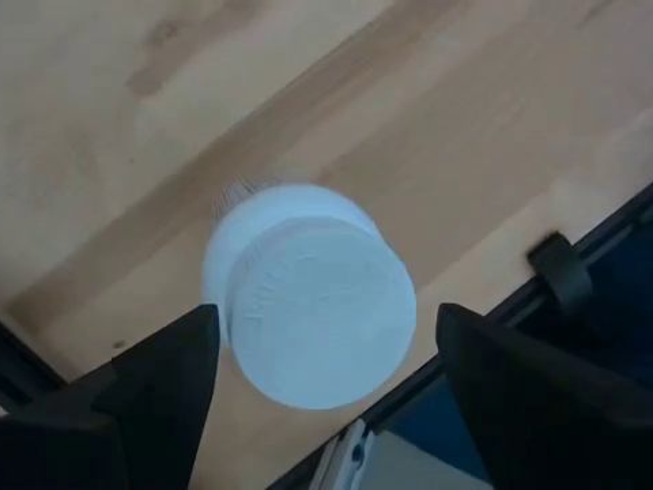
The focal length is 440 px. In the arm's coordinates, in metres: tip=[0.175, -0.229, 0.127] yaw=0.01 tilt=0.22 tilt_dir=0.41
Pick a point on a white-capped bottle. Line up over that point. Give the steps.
White-capped bottle: at (313, 313)
Where the gripper would land: (329, 324)
Offset right in the picture: about -0.004 m
Offset up in the picture: about 0.003 m
Picture right, in the arm's axes = (cos(yaw), sin(yaw)) = (cos(0.01), sin(0.01)) = (1.000, 0.010)
Picture up, in the arm's axes = (-sin(yaw), cos(yaw)) = (-0.010, 1.000)
Move = offset right * picture right + offset up * picture up = -0.004 * (1.000, 0.010) + 0.003 * (-0.010, 1.000) = (-0.004, 0.003) m
Goal = tip + move = (0.175, -0.229) + (-0.004, 0.003) = (0.171, -0.226) m
Distance to move = sqrt((-0.004)^2 + 0.003^2) = 0.005 m
Lined up before moving (within 0.02 m)? 0.005 < 0.02, so yes
